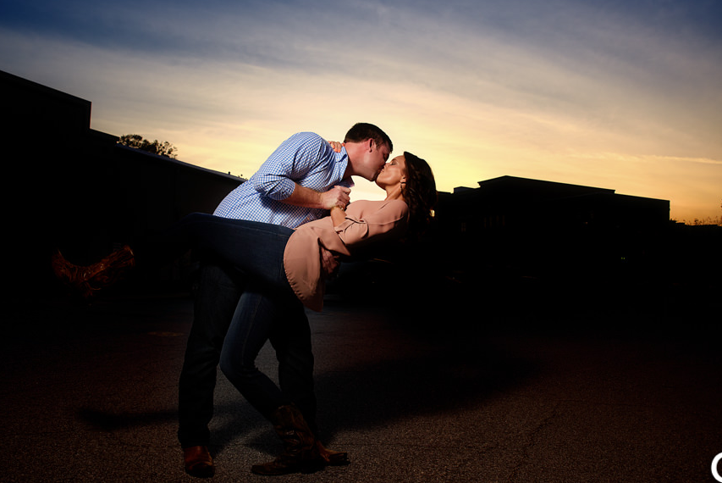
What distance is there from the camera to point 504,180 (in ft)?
157

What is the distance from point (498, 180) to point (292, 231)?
154 feet

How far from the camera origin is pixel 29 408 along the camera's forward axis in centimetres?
409

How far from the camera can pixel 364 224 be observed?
8.45 ft

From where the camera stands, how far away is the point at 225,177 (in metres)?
27.0

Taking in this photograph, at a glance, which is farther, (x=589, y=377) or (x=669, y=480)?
(x=589, y=377)

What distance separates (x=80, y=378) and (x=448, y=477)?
146 inches

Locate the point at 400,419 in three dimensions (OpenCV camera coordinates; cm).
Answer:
(29, 128, 415)

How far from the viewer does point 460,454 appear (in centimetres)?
338

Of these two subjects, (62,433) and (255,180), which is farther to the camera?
(62,433)

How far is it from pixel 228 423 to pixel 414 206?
214cm

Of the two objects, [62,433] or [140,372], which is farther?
[140,372]

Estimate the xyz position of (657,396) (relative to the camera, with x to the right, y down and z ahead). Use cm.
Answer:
(265, 139, 515)

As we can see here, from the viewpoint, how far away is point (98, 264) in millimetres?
2668

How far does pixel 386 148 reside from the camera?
2.88m

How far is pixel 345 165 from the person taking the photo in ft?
9.42

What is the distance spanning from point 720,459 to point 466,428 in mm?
1509

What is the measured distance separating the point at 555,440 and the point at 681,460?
0.72m

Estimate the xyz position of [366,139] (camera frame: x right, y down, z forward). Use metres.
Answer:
(0.03, -0.51, 2.88)

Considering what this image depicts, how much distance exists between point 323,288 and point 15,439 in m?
2.12

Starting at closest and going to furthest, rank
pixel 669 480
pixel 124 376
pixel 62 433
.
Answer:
1. pixel 669 480
2. pixel 62 433
3. pixel 124 376

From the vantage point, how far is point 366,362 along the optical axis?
6534mm

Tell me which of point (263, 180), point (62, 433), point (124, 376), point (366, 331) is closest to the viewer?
point (263, 180)
